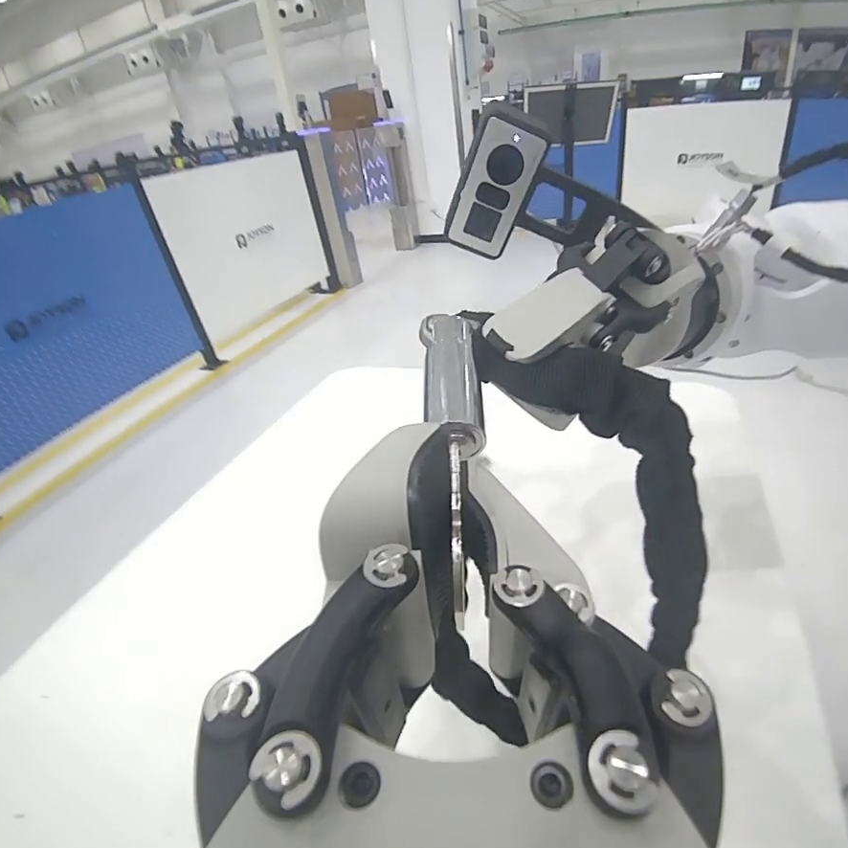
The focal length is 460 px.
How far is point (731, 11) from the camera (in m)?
3.347
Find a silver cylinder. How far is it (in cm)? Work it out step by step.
Position in the image: (453, 387)
Edges: (424, 388), (479, 383)
Size in pixels = √((479 − 424)² + (388 − 383)²) = 55 px
True size ≈ 1.7 cm
Distance from the camera = focal length × true size ÷ size in pixels = 460 × 1.7 ÷ 55 = 14.2 cm
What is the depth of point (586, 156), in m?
3.373
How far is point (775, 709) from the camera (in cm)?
27.7
